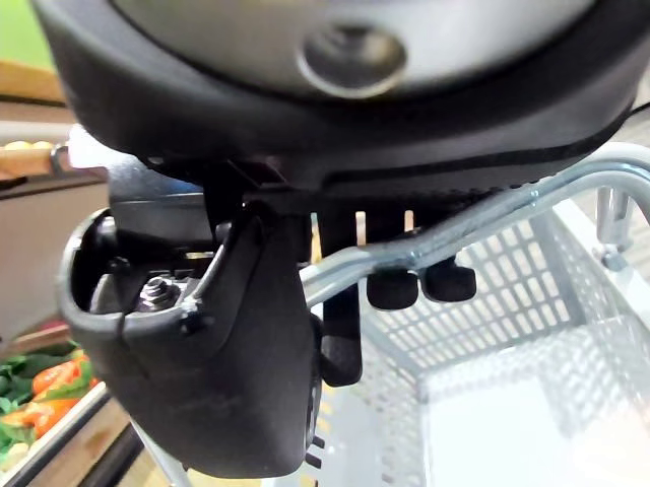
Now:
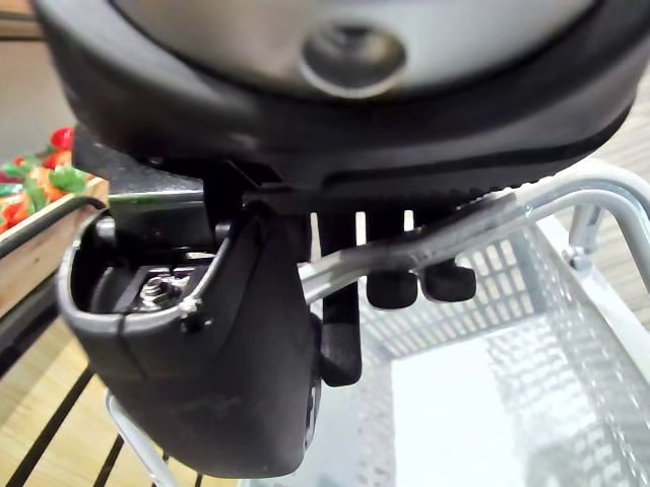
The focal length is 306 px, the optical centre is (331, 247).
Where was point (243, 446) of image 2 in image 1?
on the gripper
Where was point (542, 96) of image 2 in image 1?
on the gripper
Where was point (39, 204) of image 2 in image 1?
hidden
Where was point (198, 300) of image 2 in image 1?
on the gripper
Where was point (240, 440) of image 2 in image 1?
on the gripper
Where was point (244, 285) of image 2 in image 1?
on the gripper
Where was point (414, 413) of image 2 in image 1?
out of view
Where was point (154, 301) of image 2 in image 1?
on the gripper
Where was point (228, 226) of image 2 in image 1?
on the gripper
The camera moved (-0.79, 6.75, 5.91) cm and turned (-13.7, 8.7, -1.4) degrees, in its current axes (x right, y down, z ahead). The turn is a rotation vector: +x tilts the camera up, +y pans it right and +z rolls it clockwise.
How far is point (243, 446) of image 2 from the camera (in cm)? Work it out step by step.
Same point in image 1: it moves with the camera, so can't triangulate
Depth by eye ≈ 6.5 cm
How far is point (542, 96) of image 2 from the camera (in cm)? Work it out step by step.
Same point in image 1: it moves with the camera, so can't triangulate
Depth by eye ≈ 4.4 cm
